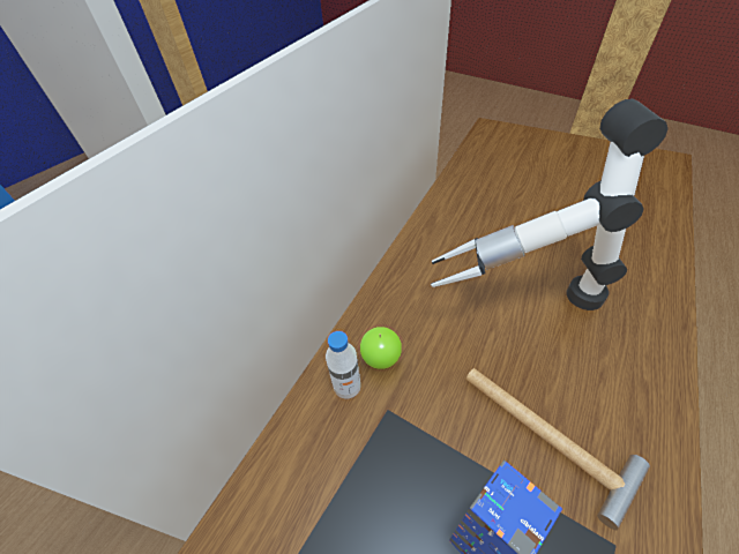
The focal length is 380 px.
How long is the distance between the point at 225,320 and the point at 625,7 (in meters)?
1.698

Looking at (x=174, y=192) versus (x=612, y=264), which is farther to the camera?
(x=612, y=264)

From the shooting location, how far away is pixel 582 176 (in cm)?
109.0

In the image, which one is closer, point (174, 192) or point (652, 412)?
point (174, 192)

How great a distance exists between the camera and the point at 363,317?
80.1 centimetres

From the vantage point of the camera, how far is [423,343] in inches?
29.64

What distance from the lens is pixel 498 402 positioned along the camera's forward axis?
2.134 feet

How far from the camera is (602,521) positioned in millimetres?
540

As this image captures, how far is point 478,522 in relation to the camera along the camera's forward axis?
388 mm

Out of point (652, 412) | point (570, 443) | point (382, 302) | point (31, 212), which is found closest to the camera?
point (31, 212)

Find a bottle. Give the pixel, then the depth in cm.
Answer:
(343, 366), 60.3 cm

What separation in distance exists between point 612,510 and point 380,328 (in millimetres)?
426

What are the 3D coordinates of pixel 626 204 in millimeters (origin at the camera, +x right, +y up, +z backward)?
(355, 100, -531)

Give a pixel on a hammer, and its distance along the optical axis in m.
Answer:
[597, 470], 0.565 m

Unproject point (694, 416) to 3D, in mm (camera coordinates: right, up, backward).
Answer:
(535, -229, -633)

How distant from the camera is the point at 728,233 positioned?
6.488 feet

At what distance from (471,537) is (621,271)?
533 millimetres

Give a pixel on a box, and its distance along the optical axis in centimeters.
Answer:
(506, 517), 37.5 centimeters

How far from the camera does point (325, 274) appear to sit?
994 mm

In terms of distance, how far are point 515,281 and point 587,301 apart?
0.144 metres
